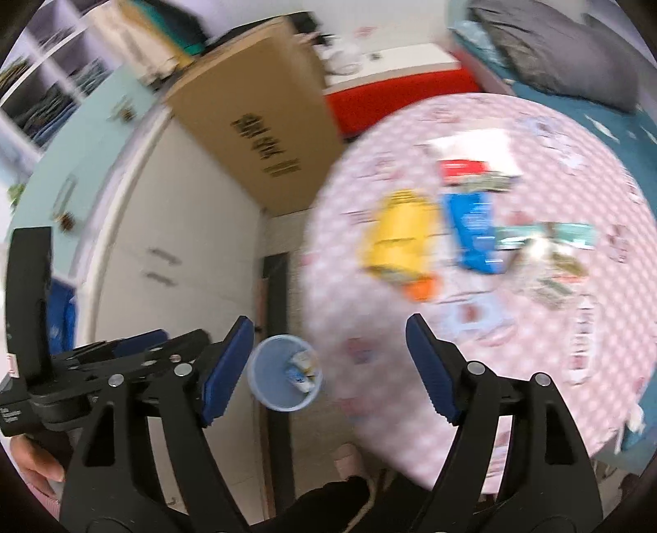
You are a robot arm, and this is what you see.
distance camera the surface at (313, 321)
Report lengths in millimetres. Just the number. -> 268
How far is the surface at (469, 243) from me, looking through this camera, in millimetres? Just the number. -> 230
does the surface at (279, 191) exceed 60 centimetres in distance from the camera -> Yes.
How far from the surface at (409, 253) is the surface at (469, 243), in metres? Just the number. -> 0.072
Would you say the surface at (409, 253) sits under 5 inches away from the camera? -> No.
